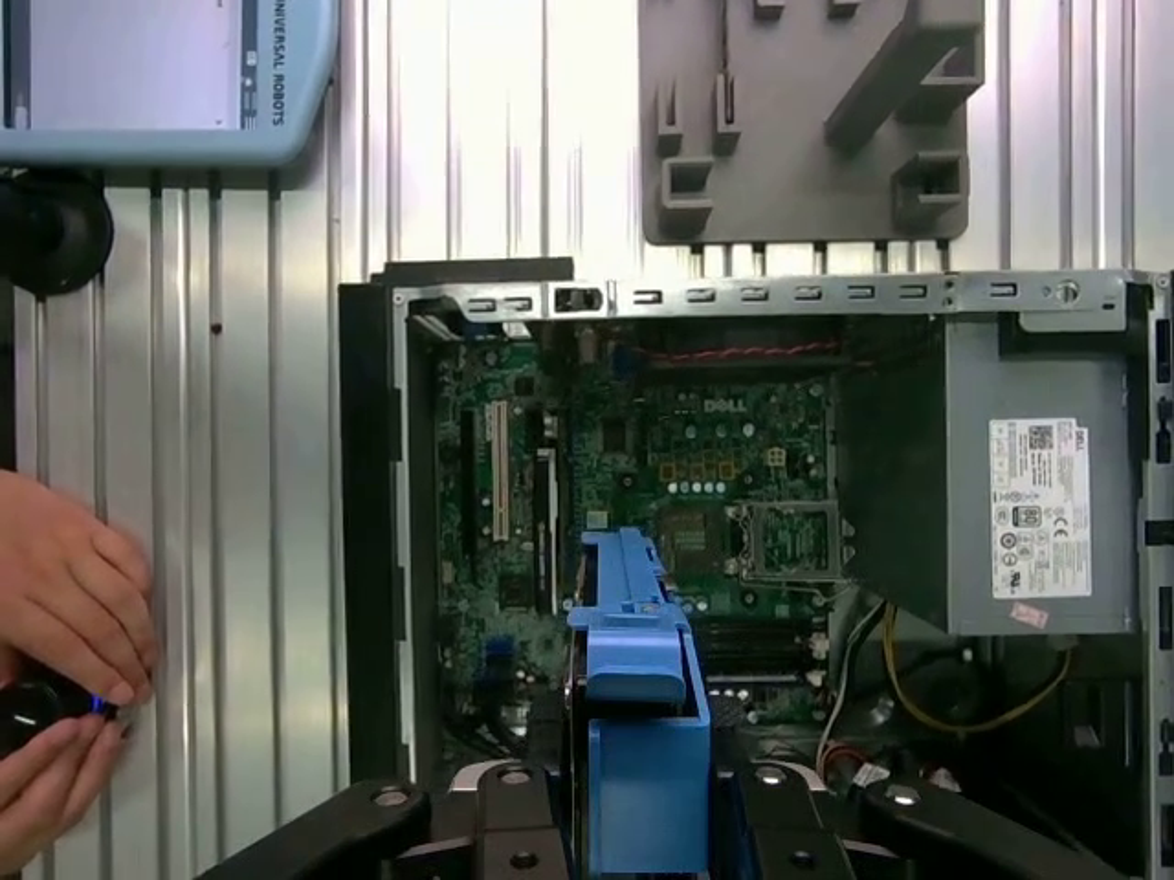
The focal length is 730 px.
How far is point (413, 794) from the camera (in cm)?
10.8
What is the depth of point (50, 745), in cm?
42.9
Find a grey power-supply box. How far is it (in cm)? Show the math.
Location: (1020, 475)
Opposite edges: (991, 316), (996, 635)
Size in pixels = √((996 − 991)² + (635 − 316)²) = 319 px
Physical size ≈ 13.9 cm
Distance = focal length × physical size ÷ size in pixels = 730 × 13.9 ÷ 319 = 31.8 cm
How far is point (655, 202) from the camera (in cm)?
46.4
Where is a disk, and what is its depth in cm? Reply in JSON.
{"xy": [633, 706], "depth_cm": 12.9}
